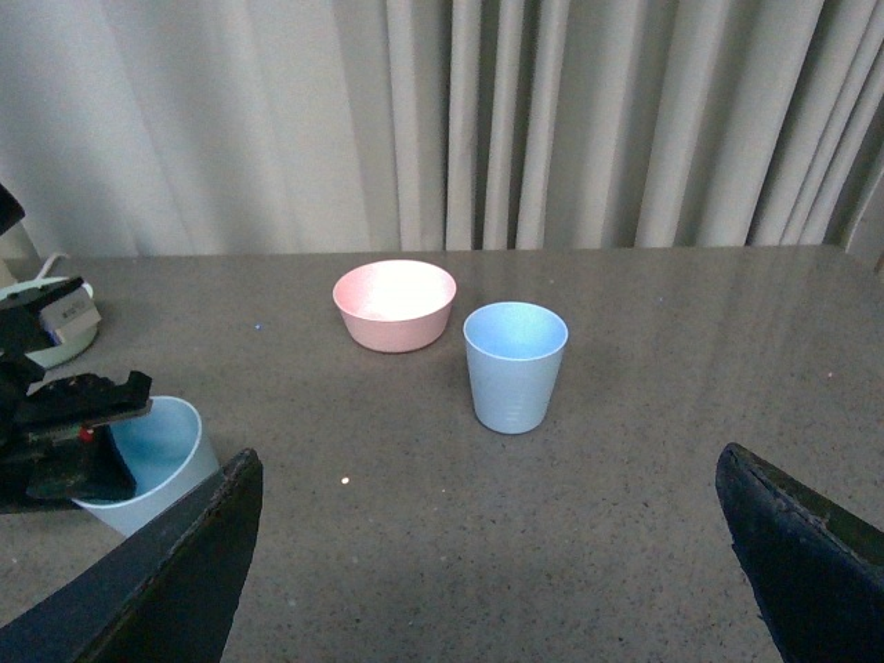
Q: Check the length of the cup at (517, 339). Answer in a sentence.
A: The physical length of the cup at (517, 339) comes to roughly 102 mm.
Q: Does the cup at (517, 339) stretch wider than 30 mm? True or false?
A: True.
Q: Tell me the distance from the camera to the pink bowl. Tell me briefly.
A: The pink bowl is at a depth of 594 mm.
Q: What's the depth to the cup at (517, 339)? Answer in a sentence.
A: The distance from the camera to the cup at (517, 339) is 446 mm.
